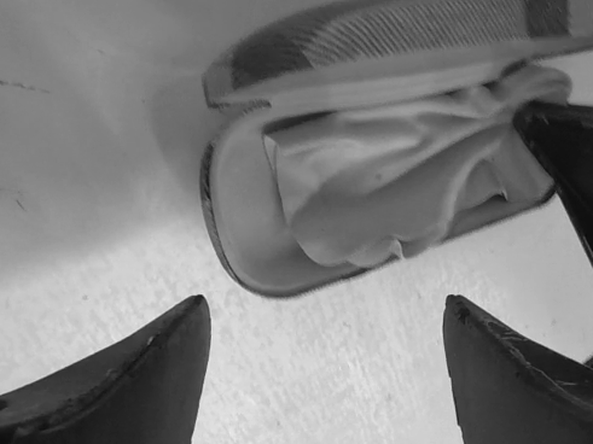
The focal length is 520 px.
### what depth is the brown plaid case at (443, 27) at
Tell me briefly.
10.8 centimetres or so.

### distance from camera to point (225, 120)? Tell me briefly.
Around 17.1 centimetres.

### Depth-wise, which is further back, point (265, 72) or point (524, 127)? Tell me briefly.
I'd go with point (524, 127).

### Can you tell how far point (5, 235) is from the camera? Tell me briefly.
Somewhere near 15.3 centimetres.

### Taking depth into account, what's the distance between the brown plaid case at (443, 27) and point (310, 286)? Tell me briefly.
They're about 9.2 centimetres apart.

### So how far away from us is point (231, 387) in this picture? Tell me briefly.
Roughly 20.6 centimetres.

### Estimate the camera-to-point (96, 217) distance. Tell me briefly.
Depth: 16.2 centimetres.

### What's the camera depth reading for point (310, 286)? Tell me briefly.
That's 17.1 centimetres.

